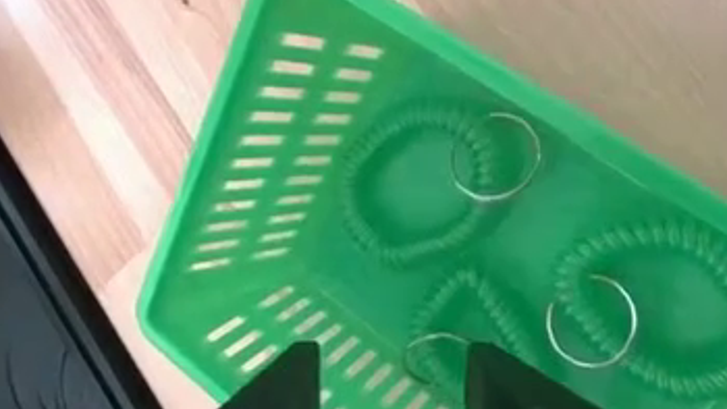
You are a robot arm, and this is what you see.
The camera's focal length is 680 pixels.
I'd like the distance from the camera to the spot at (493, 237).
Roughly 184 mm
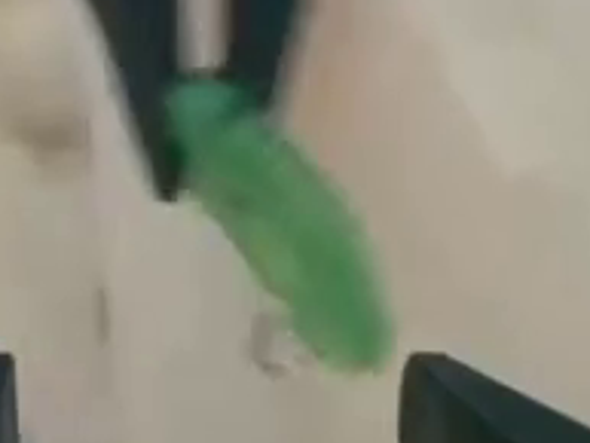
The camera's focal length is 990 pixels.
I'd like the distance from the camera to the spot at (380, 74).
Roughly 405 mm
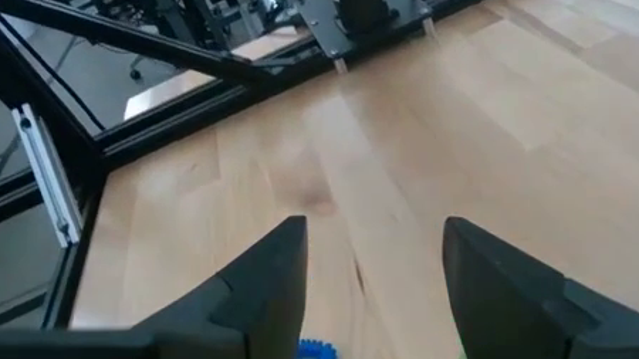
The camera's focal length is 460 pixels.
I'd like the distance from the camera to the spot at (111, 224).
Roughly 451 mm
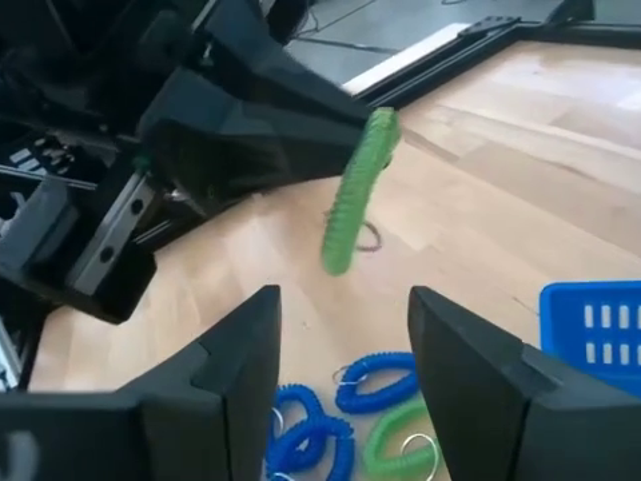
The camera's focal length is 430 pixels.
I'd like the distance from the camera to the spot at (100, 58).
Roughly 147 mm
